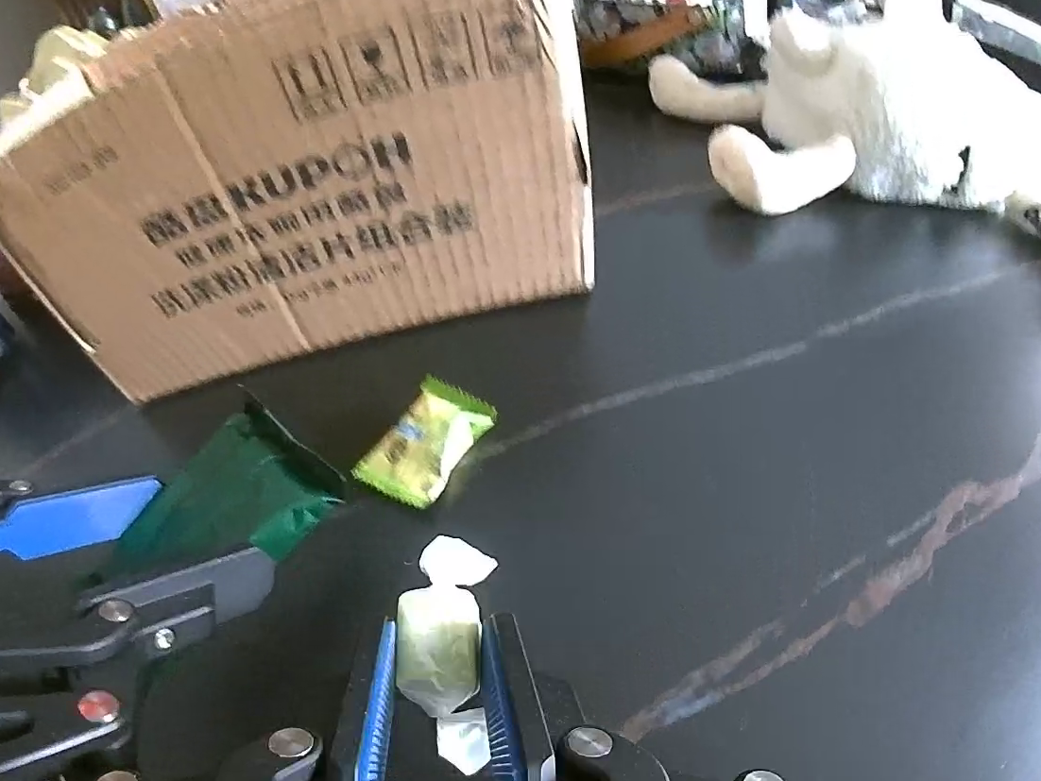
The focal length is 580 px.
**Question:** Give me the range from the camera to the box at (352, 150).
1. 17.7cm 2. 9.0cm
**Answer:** 1. 17.7cm

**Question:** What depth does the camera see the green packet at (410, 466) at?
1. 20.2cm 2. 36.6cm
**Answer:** 1. 20.2cm

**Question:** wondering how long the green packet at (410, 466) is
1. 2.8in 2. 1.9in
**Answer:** 2. 1.9in

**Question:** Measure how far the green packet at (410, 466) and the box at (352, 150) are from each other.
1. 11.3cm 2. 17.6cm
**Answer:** 1. 11.3cm

